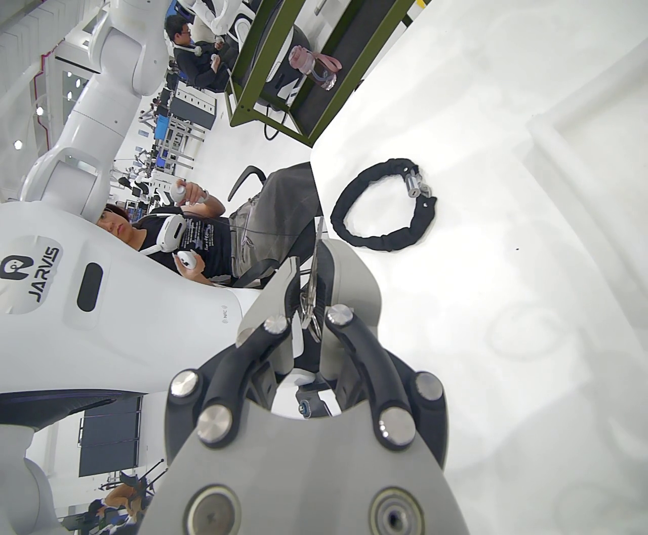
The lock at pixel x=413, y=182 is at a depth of 39.9 cm.
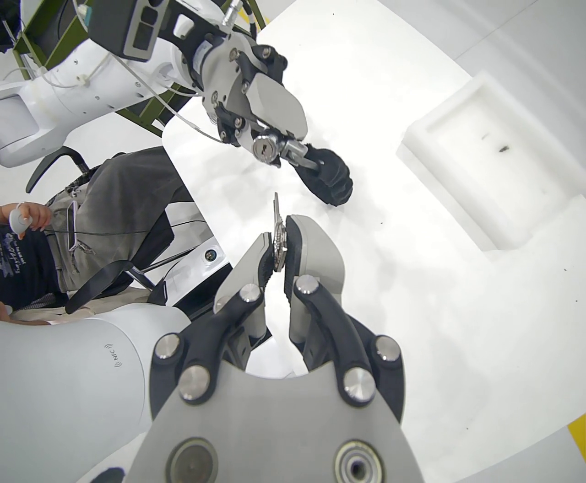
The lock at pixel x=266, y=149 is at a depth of 16.1 cm.
